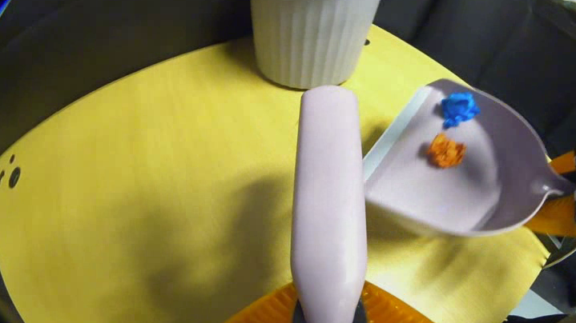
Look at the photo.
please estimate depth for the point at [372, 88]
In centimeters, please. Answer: ~37.9 centimeters
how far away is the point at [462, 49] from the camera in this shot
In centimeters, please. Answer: ~56.9 centimeters
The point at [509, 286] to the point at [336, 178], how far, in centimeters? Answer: ~29.6 centimeters
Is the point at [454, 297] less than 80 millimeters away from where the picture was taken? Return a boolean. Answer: false
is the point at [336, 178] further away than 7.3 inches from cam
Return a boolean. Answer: false
